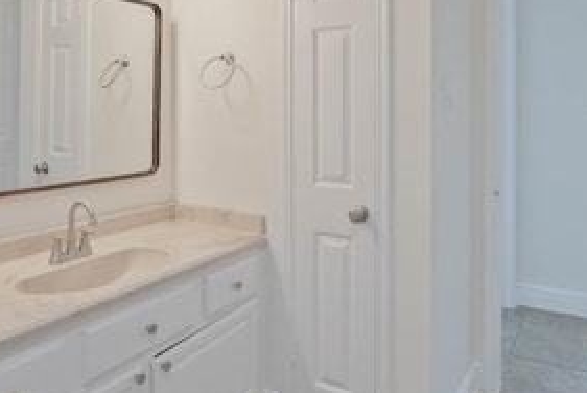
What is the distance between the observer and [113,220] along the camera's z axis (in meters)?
2.12

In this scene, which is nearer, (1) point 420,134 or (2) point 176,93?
(1) point 420,134

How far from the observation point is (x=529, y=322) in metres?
3.20

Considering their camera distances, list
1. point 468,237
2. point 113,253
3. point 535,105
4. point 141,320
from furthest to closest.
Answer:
point 535,105 → point 468,237 → point 113,253 → point 141,320

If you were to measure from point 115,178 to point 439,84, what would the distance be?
138 cm

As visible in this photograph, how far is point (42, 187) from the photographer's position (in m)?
1.88

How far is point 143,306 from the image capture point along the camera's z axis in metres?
1.62

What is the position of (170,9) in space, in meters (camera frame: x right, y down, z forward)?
(-0.58, -0.90, 2.25)

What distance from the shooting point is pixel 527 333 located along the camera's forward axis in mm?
3060

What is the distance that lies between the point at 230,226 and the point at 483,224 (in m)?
1.18

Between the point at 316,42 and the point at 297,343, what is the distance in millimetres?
1232

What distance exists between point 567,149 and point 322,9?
88.4 inches

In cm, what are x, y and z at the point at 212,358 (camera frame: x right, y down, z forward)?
(-29, 57, 191)

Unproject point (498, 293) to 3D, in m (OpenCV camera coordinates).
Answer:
(0.99, 0.45, 2.40)

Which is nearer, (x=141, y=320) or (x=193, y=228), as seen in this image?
(x=141, y=320)

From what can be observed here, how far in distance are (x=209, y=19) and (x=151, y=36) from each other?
276mm

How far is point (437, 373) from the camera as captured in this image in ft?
6.25

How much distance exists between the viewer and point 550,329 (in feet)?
10.2

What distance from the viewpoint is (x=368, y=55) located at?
1762 mm

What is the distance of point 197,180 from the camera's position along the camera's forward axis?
2.33 meters

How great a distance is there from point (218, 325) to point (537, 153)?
253 cm

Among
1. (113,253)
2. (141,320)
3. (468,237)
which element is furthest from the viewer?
(468,237)

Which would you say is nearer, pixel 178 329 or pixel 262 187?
pixel 178 329
